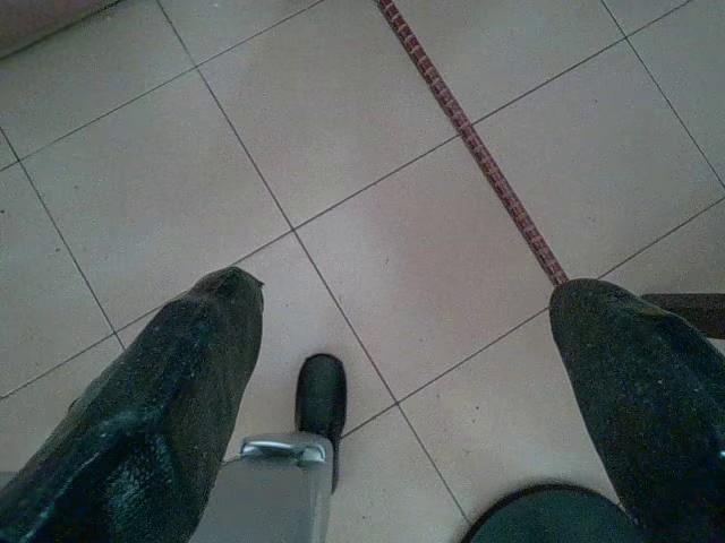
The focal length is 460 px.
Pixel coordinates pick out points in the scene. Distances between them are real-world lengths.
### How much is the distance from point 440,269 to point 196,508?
Approximately 640 mm

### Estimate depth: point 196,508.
Approximately 68 mm

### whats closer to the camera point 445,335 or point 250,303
Point 250,303

